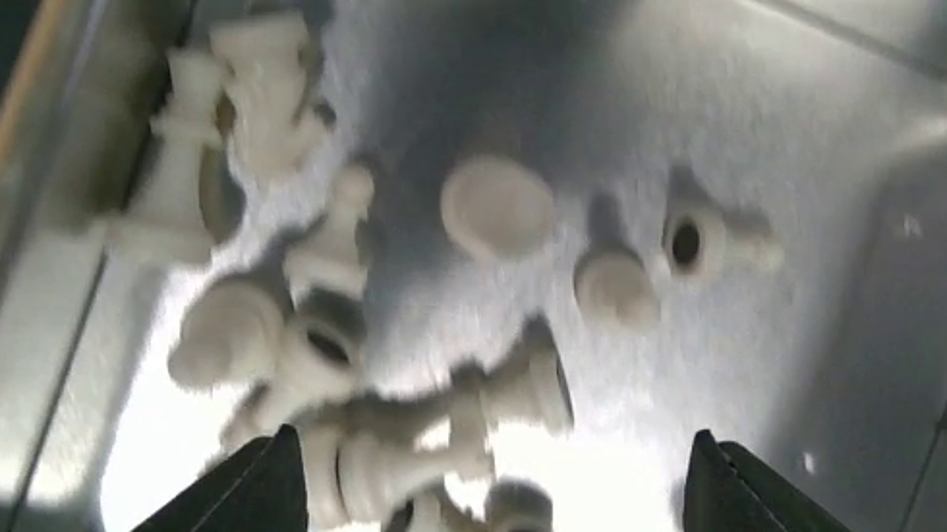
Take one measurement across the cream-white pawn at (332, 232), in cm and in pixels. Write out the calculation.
Actual span: about 2.5 cm
Endpoints: (321, 286), (348, 165)
Span in pixels = sqrt((348 - 321)^2 + (286 - 165)^2) = 124 px
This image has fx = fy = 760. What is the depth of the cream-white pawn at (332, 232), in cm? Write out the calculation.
Distance = focal length * actual span / span in pixels = 760 * 2.5 / 124 = 15.3 cm
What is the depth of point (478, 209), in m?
0.16
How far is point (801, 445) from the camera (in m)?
0.17
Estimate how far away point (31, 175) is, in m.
0.10
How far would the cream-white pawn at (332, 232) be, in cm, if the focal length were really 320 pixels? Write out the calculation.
Distance = focal length * actual span / span in pixels = 320 * 2.5 / 124 = 6.5 cm
